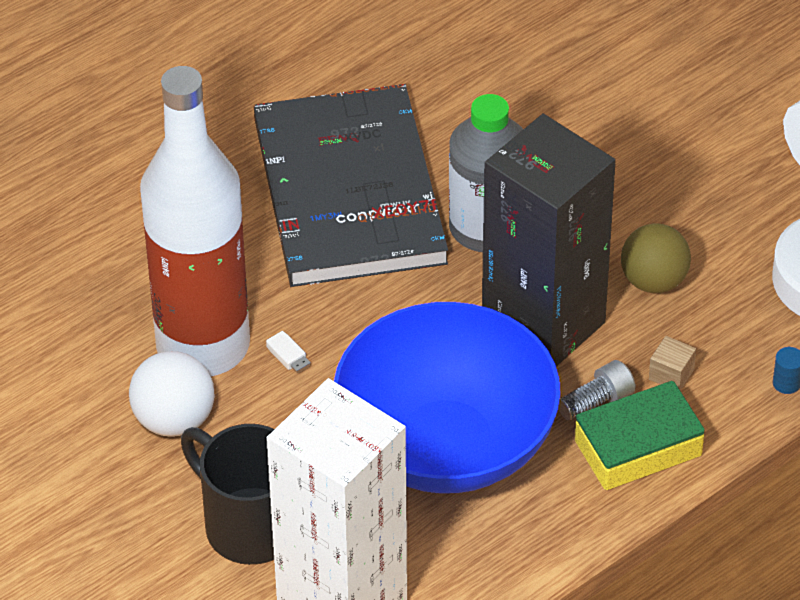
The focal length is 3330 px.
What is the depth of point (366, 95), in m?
2.830
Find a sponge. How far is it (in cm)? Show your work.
Pixel: (639, 435)
Endpoints: (584, 454), (694, 414)
Size in the image = √((694 − 584)² + (454 − 414)²) = 117 px
Real size ≈ 9.1 cm
Distance = focal length × real size / size in the image = 3330 × 9.1 / 117 = 259.0 cm
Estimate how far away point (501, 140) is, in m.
2.660
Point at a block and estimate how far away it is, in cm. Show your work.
Pixel: (672, 362)
Endpoints: (664, 382), (681, 342)
Size in the image = √((681 − 664)² + (382 − 342)²) = 43 px
Real size ≈ 3.5 cm
Distance = focal length × real size / size in the image = 3330 × 3.5 / 43 = 271.0 cm
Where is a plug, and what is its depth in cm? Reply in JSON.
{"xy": [288, 352], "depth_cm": 266.0}
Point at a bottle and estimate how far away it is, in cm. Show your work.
Pixel: (194, 235)
Endpoints: (144, 224), (241, 217)
Size in the image = √((241 − 144)² + (224 − 217)²) = 97 px
Real size ≈ 7.5 cm
Distance = focal length × real size / size in the image = 3330 × 7.5 / 97 = 257.5 cm
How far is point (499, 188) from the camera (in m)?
2.546
